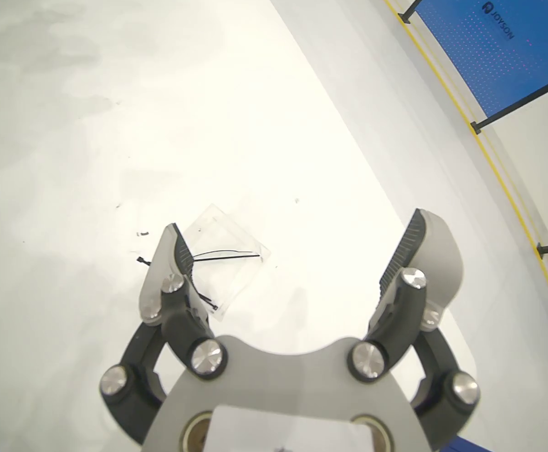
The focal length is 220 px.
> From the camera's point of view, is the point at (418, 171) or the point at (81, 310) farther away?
The point at (418, 171).
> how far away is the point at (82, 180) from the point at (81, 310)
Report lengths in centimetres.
13.9 cm.
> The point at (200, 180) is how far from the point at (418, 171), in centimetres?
184.2 cm.
